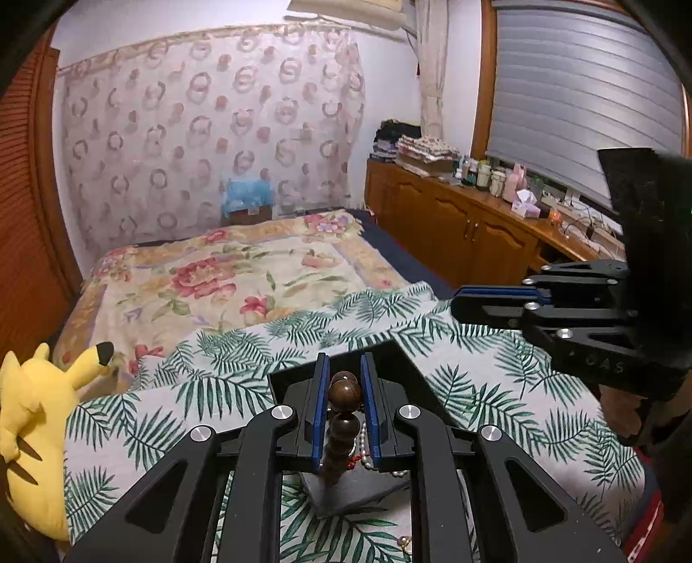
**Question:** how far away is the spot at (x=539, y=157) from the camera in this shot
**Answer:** Roughly 1159 millimetres

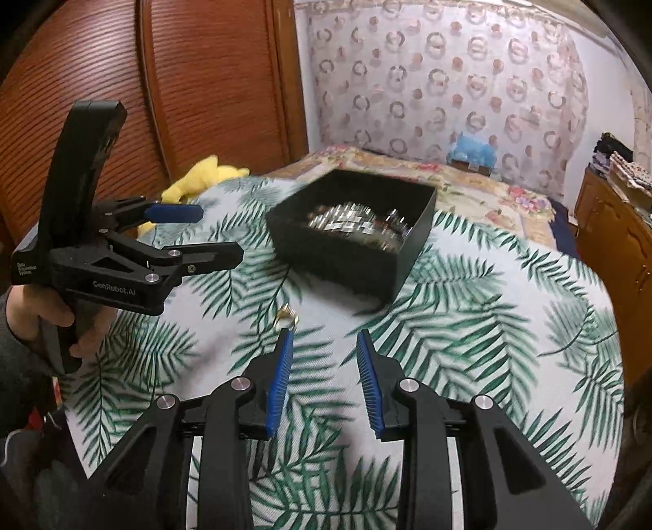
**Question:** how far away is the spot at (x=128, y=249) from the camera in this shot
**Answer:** Roughly 106 millimetres

